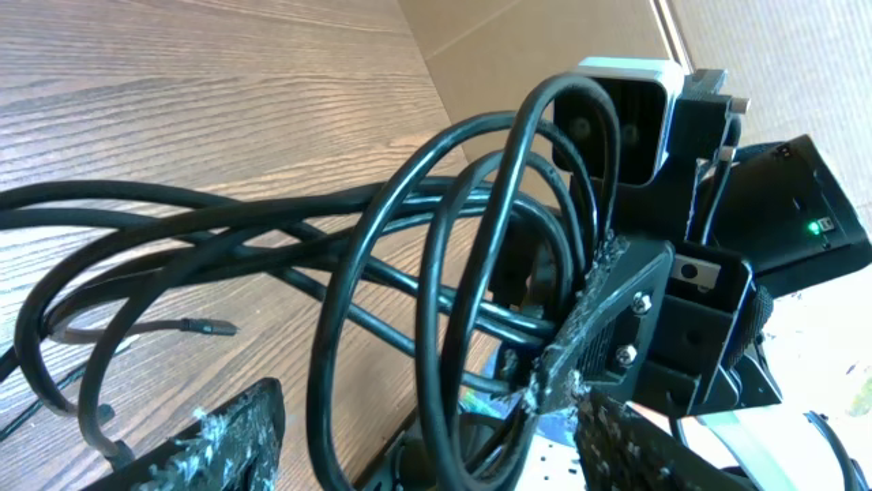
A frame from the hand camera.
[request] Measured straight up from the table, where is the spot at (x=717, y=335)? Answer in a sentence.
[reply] Its height is 40.8 cm.
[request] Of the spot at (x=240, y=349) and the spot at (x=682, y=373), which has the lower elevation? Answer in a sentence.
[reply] It's the spot at (x=240, y=349).
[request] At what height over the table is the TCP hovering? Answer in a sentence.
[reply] The drop is 36.3 cm.
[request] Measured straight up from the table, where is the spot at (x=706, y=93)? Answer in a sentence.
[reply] It's 43.0 cm up.
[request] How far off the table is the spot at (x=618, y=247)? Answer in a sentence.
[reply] It's 38.8 cm up.
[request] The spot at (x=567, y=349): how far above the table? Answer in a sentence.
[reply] It's 37.7 cm up.
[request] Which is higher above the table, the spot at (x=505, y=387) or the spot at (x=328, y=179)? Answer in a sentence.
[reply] It's the spot at (x=505, y=387).
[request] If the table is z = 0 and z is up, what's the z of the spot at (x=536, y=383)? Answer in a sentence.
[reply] It's 36.9 cm up.
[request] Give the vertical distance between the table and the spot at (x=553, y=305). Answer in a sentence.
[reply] Its height is 37.1 cm.
